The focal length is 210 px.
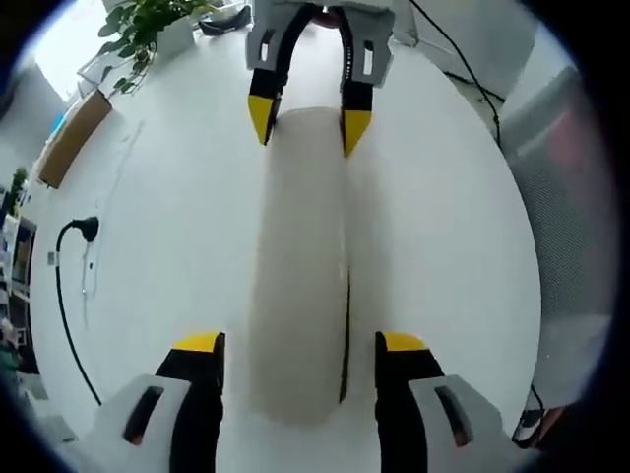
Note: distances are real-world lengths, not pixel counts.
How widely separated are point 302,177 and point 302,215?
0.03m

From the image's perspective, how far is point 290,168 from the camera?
0.436ft

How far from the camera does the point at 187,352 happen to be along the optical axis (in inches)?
2.85

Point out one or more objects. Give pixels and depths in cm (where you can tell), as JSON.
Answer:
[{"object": "plug", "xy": [85, 229]}, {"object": "round white bench", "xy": [177, 198], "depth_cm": 17.4}, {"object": "leafy potted plant", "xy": [143, 30]}, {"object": "long beige cutlery case", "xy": [300, 265], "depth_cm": 11.3}]

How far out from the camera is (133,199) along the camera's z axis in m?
0.18

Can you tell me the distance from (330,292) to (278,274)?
30mm

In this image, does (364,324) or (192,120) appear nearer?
(364,324)

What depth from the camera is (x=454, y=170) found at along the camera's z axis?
174mm

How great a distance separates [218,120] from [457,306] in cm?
31.5

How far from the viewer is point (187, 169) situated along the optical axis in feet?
0.61

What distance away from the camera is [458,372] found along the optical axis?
0.383 feet

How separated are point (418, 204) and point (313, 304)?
12.7cm

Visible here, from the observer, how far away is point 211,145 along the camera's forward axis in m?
0.19

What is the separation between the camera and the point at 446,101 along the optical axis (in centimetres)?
21.5

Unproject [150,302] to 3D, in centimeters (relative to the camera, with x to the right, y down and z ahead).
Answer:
(-14.6, 5.8, 14.5)

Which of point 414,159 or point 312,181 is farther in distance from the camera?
point 414,159

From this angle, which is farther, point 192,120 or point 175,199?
point 192,120

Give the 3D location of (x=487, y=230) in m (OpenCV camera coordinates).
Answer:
(0.182, -0.009, 0.153)
